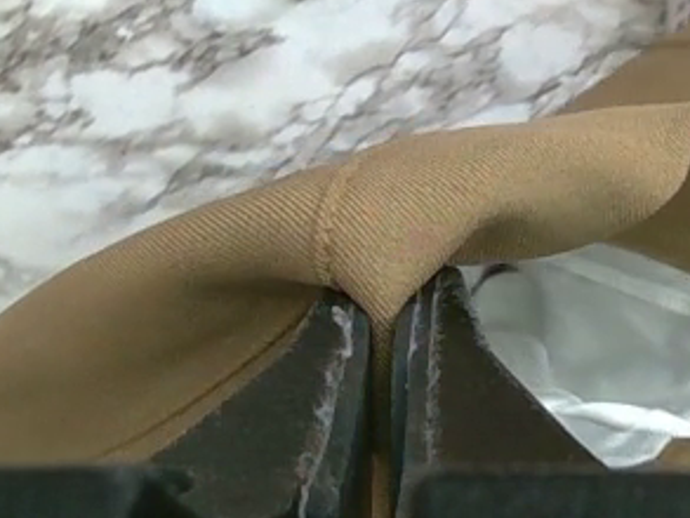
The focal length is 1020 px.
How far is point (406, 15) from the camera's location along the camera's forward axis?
25.28 inches

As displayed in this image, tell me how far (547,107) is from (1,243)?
337 mm

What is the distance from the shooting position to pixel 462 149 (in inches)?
5.17

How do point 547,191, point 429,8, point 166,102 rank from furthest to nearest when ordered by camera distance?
point 429,8
point 166,102
point 547,191

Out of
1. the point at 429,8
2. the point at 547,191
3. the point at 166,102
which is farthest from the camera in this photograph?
the point at 429,8

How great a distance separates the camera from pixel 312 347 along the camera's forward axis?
4.33 inches

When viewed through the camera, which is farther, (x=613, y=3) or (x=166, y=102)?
(x=613, y=3)

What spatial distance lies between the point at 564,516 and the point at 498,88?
2.068 ft

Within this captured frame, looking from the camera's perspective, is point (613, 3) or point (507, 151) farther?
point (613, 3)

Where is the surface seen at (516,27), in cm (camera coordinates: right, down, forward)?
(11.5, -15.5, 66.1)

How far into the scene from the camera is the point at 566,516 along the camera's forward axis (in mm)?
33

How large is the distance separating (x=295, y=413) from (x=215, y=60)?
52.9 centimetres

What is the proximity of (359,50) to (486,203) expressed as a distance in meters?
0.513

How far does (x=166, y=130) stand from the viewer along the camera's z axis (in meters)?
0.581

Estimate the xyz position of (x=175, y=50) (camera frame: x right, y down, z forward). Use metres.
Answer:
(-0.097, -0.122, 0.595)

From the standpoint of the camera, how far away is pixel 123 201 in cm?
56.5

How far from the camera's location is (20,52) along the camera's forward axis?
1.873 ft

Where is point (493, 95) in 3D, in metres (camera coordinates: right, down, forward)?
(0.096, -0.106, 0.643)

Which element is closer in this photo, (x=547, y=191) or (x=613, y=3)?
(x=547, y=191)

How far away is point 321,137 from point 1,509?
57.5cm

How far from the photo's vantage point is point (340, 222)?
4.97 inches

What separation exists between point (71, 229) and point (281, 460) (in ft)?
1.622

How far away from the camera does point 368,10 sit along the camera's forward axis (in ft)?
2.083
